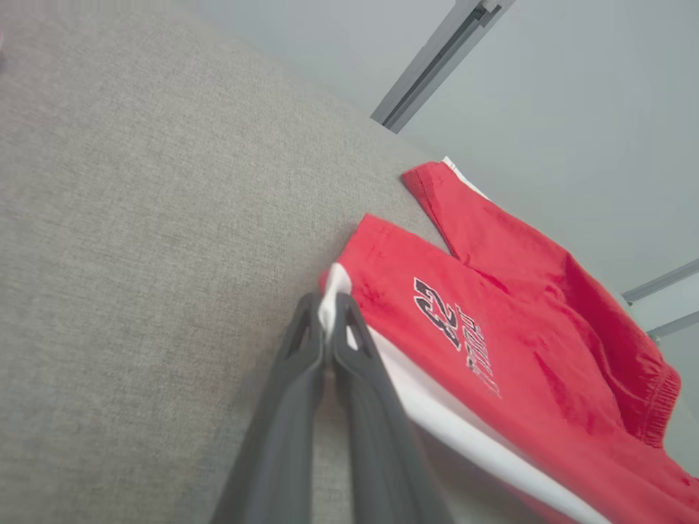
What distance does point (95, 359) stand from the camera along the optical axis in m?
0.11

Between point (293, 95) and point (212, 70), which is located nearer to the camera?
point (212, 70)

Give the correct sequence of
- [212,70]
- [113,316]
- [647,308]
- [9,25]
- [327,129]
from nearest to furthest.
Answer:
[113,316], [9,25], [212,70], [327,129], [647,308]

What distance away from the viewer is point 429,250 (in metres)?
0.24

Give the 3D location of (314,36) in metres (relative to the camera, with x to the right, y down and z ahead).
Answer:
(-0.053, -0.346, 0.555)

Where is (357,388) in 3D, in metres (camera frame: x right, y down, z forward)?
(0.002, 0.027, 0.074)

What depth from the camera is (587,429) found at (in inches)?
8.84

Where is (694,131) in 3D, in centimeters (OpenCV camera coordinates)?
(66.8, -25.4, 69.3)

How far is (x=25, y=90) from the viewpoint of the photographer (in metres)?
0.14

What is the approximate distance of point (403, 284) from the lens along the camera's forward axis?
19.0 centimetres

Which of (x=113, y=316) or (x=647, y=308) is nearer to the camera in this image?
(x=113, y=316)

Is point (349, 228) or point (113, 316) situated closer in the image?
point (113, 316)

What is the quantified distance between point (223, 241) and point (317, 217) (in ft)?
0.21

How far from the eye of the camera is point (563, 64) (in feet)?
1.99

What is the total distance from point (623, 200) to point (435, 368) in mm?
910

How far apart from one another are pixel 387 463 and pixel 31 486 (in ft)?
0.33

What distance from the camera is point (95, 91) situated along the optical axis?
165 mm

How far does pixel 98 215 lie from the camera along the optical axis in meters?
0.13

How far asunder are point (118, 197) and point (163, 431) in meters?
0.09

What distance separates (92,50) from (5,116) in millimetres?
72

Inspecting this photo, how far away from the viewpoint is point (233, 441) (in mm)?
122

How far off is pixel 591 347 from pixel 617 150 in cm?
61.3

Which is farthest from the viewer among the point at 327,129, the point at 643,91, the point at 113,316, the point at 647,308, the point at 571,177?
the point at 647,308
